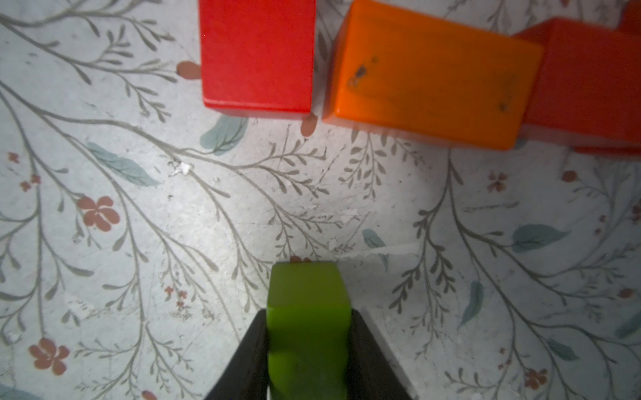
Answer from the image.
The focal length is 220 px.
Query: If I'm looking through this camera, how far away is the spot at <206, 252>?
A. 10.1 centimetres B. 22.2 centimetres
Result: A
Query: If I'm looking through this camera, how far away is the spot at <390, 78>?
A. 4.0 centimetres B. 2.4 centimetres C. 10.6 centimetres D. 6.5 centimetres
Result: D
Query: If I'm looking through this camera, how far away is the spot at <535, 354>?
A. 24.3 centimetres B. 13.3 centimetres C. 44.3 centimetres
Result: B
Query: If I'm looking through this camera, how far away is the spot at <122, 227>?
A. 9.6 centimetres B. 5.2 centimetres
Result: A
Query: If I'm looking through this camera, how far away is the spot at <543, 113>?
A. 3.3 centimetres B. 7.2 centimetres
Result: B
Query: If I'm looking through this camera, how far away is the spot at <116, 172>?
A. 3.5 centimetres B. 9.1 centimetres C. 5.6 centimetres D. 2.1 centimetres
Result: B
